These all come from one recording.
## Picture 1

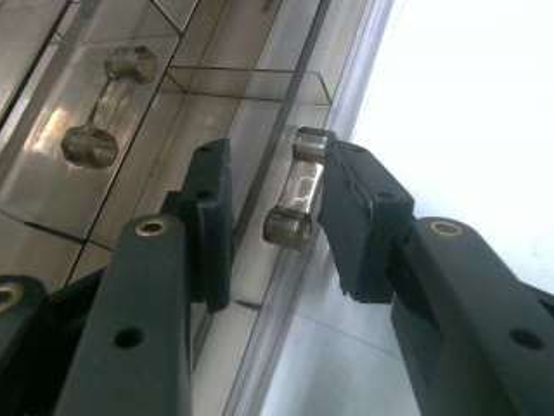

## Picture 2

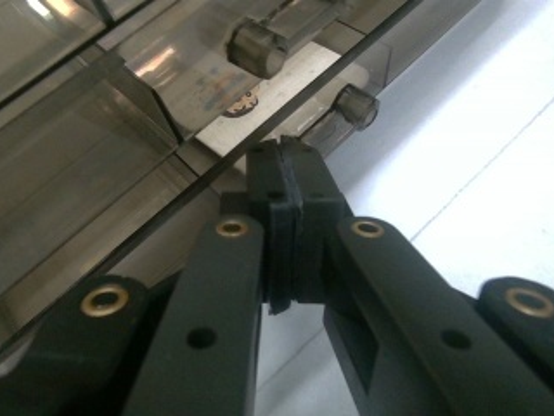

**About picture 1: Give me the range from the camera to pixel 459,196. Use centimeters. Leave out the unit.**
10.4

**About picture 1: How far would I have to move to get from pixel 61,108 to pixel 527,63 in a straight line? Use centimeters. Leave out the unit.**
12.5

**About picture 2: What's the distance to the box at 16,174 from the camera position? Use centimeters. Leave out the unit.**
6.4

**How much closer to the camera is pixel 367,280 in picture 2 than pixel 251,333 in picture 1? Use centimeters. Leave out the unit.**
4.8

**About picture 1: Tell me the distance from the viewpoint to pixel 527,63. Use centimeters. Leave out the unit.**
10.9

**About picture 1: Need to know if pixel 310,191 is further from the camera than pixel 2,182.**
yes

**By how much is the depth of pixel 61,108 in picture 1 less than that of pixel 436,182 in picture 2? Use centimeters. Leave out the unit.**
3.2

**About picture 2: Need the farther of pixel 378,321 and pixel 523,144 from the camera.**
pixel 523,144

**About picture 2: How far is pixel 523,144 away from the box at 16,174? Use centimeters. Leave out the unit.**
13.6

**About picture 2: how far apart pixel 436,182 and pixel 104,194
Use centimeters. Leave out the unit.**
9.5

